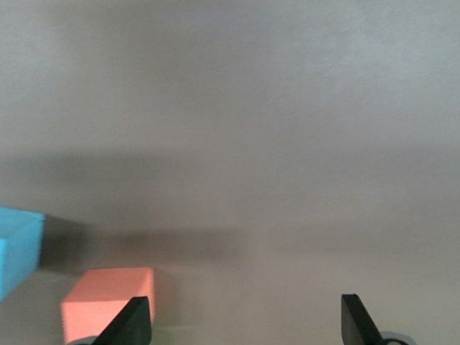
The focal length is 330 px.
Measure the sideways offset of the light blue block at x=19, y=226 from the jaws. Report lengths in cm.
Left by 20.3 centimeters
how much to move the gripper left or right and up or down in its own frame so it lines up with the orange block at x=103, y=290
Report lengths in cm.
Left by 13.5 centimeters, down by 5.2 centimeters
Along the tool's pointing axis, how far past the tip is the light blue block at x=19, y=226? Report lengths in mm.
118 millimeters
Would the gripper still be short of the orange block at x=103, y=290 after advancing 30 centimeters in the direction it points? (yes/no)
No
